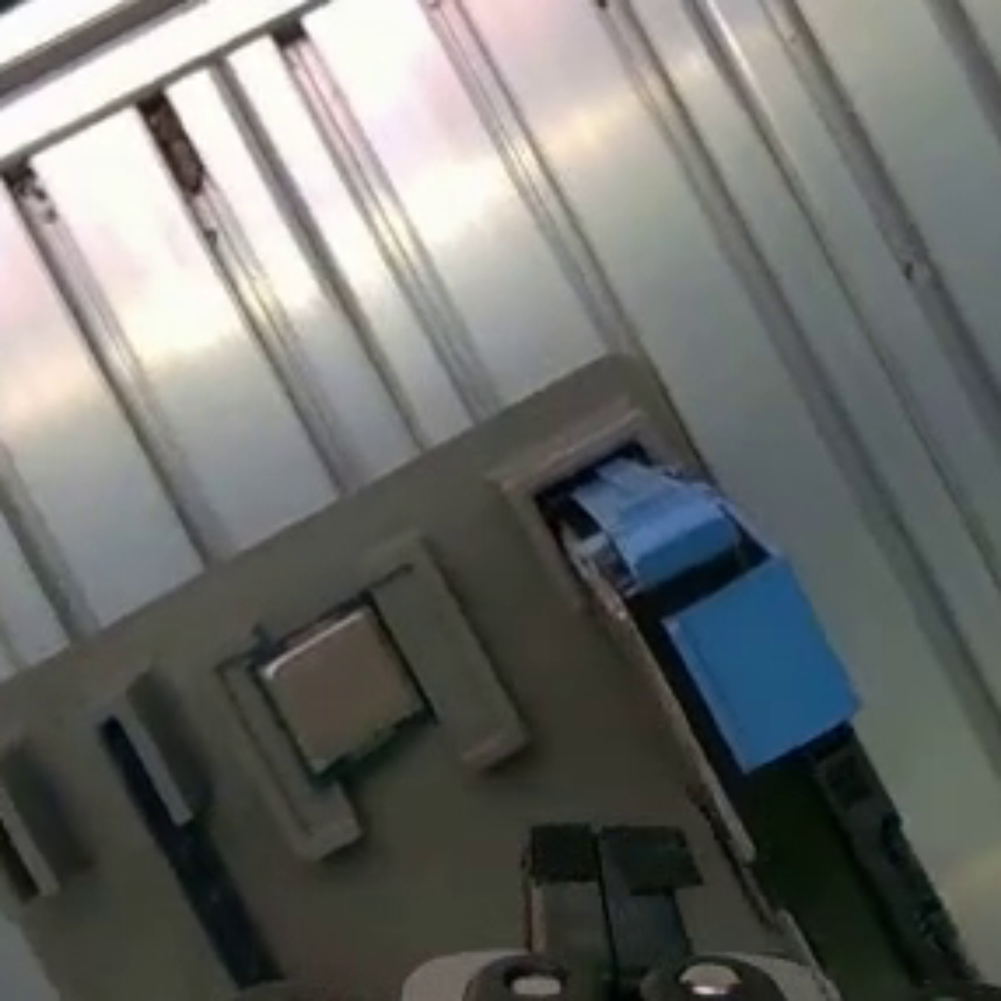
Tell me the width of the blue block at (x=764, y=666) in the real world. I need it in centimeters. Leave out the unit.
2.1

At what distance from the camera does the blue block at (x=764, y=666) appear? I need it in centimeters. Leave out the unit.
20.7

